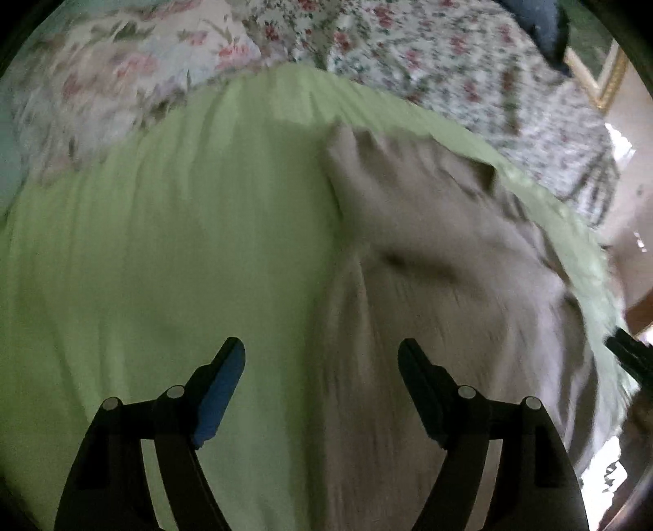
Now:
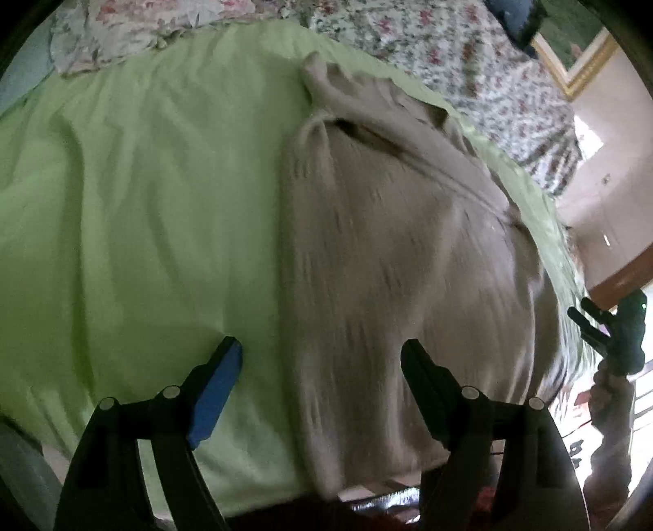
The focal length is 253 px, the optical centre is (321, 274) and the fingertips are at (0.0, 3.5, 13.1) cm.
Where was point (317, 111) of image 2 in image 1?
[351, 249]
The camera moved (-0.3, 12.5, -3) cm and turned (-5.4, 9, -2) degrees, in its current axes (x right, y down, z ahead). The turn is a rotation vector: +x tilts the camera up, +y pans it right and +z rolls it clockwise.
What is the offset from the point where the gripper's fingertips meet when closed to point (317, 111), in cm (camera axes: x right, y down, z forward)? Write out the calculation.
Same point in image 1: (351, 249)
Lens distortion: too large to triangulate
Depth by eye ≈ 21.9 cm
Right of the camera ≈ -0.4 cm
Down from the camera ≈ -16.6 cm
From the fingertips = (right, down, depth) - fingertips = (-0.4, -16.6, 21.9) - (0.0, 3.5, 13.1) = (-0.4, -20.1, 8.8) cm
Would the fingertips close on that exact spot? no
